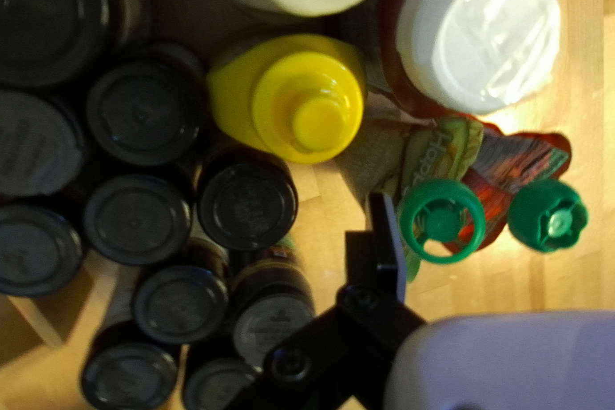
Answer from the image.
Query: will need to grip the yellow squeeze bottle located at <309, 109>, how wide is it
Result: 0.047 m.
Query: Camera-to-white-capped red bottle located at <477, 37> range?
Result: 0.157 m.
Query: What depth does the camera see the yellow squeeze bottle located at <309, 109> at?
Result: 0.147 m.
